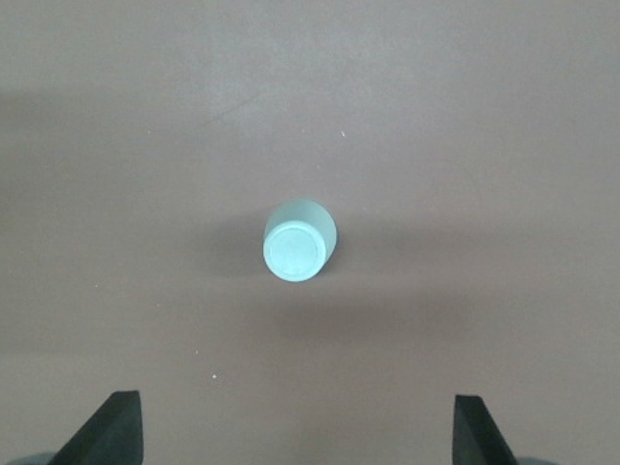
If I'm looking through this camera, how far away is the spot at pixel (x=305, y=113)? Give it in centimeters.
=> 53.6 cm
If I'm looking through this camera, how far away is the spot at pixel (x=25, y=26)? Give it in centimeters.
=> 53.5 cm
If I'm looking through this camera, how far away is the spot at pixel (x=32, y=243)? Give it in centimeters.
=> 57.7 cm
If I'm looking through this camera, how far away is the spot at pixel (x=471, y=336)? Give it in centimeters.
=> 57.2 cm
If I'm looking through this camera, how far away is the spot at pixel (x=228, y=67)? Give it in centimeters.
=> 53.2 cm
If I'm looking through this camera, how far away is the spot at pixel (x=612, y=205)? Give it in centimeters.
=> 53.7 cm
